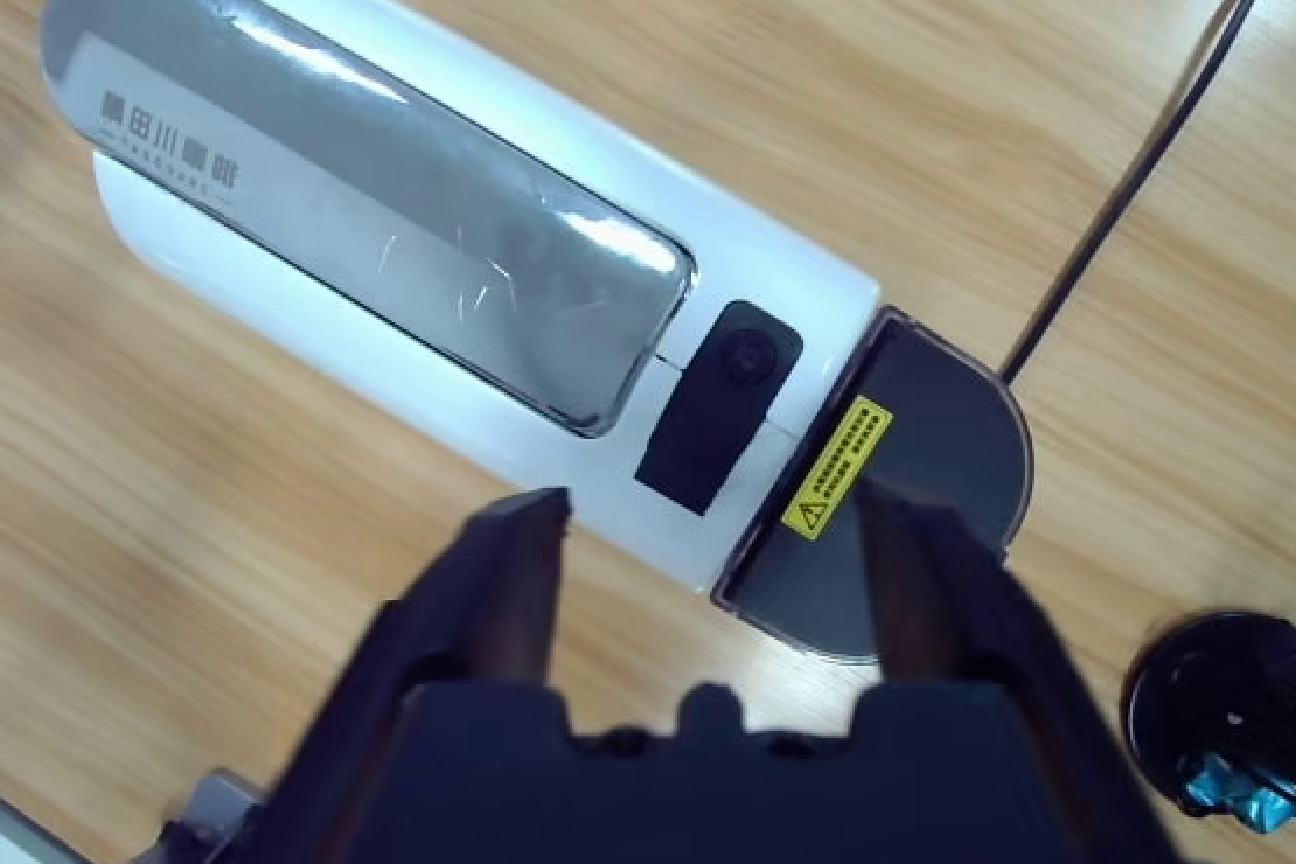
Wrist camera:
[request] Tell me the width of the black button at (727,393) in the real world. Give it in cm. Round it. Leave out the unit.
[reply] 2
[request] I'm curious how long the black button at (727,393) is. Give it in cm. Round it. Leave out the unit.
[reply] 5
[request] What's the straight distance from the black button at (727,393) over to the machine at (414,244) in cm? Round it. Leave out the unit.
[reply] 8
